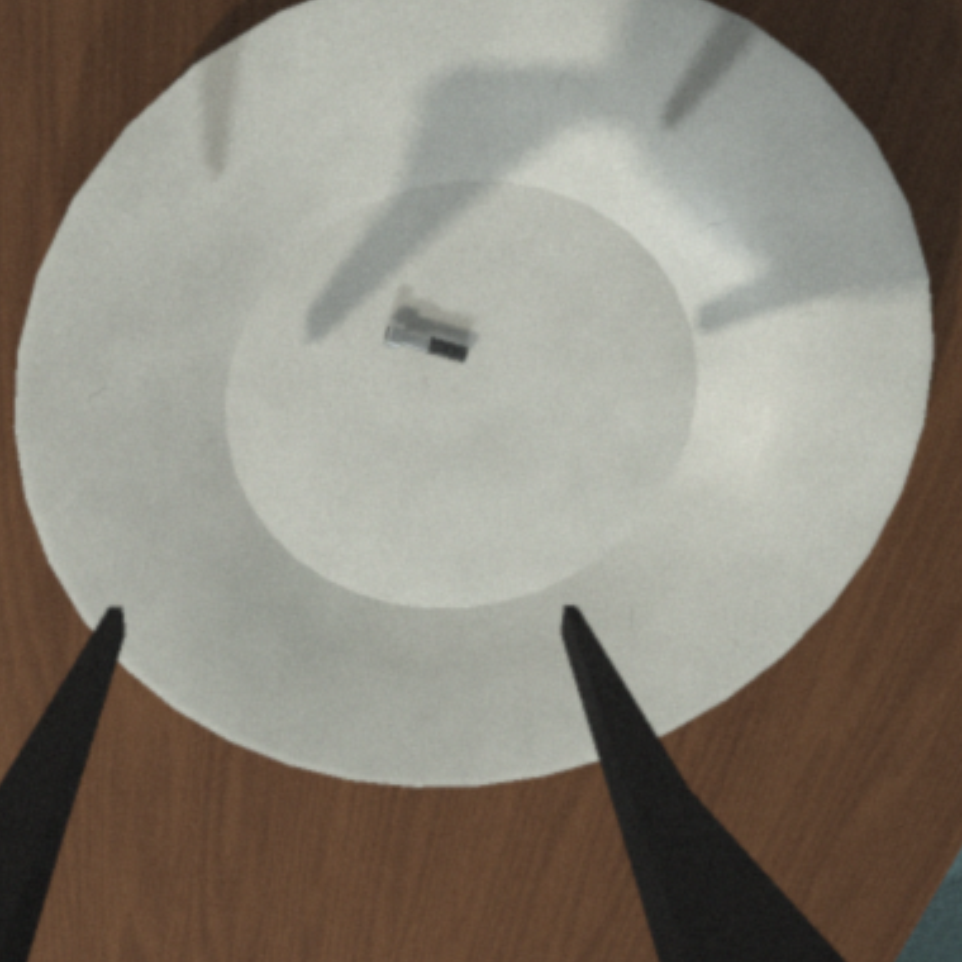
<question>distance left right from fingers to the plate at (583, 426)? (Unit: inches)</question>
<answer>2.2 inches right</answer>
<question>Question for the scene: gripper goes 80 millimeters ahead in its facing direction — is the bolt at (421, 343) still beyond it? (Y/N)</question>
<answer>N</answer>
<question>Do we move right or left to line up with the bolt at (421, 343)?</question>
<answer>right</answer>
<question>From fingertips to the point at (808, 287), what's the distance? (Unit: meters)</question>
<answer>0.116 meters</answer>
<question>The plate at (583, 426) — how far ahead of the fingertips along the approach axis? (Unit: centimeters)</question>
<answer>6.1 centimeters</answer>
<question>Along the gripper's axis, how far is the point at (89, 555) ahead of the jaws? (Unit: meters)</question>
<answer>0.040 meters</answer>
